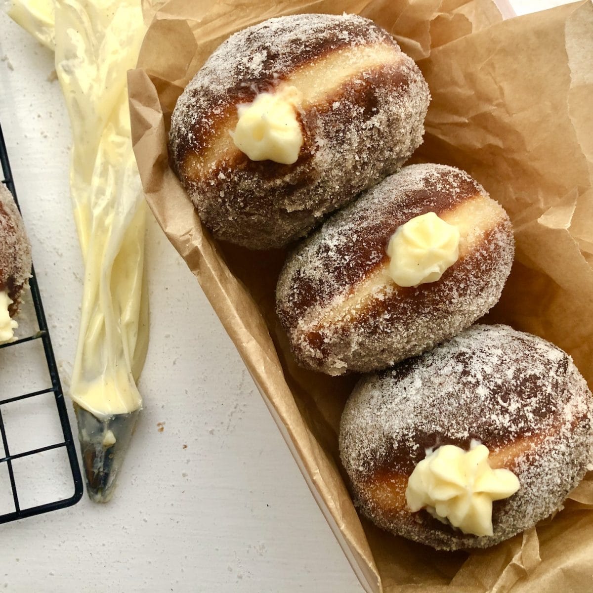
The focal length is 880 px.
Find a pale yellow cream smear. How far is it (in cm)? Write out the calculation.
Location: (460, 487)
Edge pixels: (408, 480), (513, 493)
Size in the image = sqrt((513 - 408)**2 + (493 - 480)**2) = 106 px
Real size ~ 3.4 cm
Depth = focal length * real size / size in the image = 880 * 3.4 / 106 = 28.2 cm
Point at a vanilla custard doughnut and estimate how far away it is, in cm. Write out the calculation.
Location: (319, 115)
Edge pixels: (189, 193), (402, 53)
Size in the image = sqrt((402 - 189)**2 + (193 - 53)**2) = 255 px
Real size ~ 8.7 cm
Depth = focal length * real size / size in the image = 880 * 8.7 / 255 = 30.0 cm
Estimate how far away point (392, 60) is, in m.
0.307
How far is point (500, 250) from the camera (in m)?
0.306
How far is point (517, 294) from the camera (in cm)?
34.8
